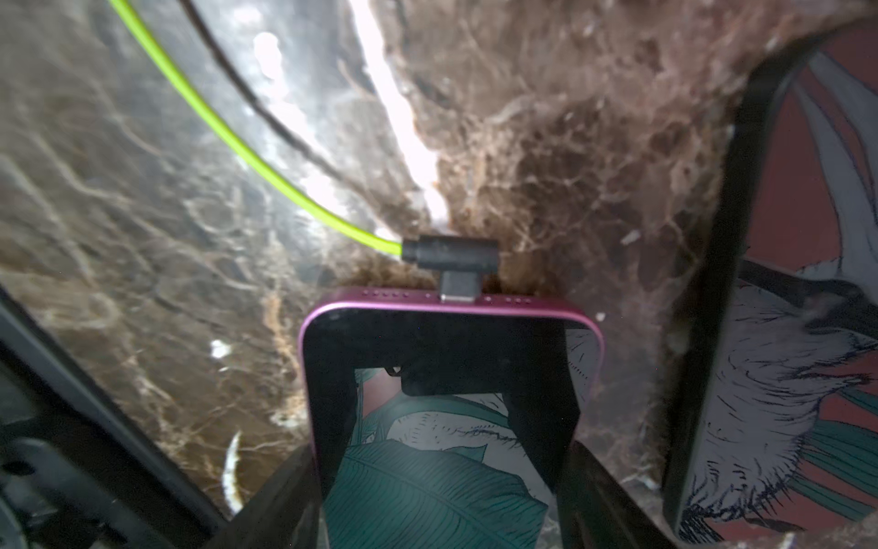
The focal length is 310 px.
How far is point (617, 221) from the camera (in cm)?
7.3
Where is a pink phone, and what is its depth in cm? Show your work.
Location: (449, 390)
Edge pixels: (311, 418), (579, 418)
Size in the image = 579 - 311 = 268 px
True size ≈ 6.8 cm
Depth = focal length × true size / size in the image = 310 × 6.8 / 268 = 7.9 cm
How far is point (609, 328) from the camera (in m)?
0.086
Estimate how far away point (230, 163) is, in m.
0.068
